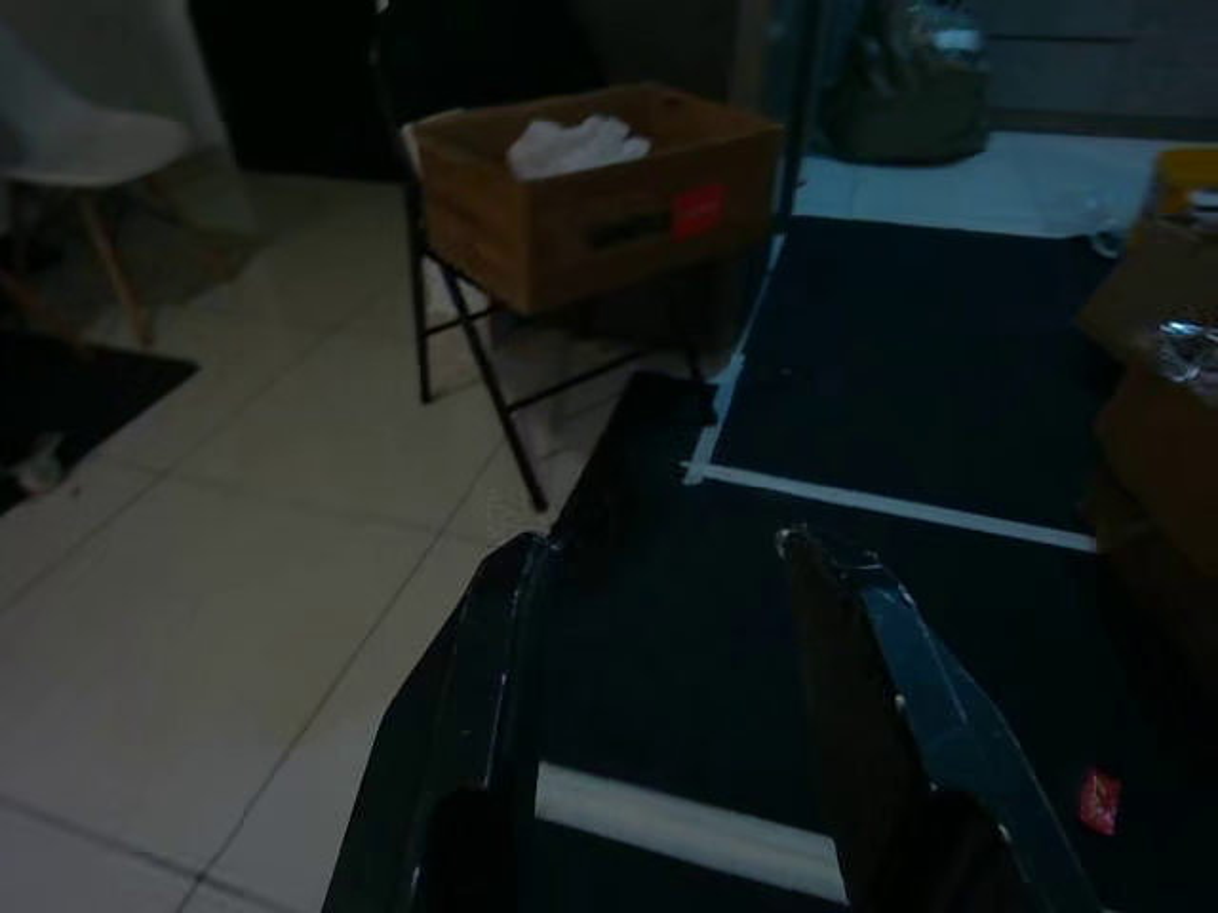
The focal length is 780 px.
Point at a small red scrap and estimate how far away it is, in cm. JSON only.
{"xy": [1097, 801], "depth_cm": 87.7}
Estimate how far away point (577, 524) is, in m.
1.254
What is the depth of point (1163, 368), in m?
0.990
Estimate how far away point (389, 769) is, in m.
0.070
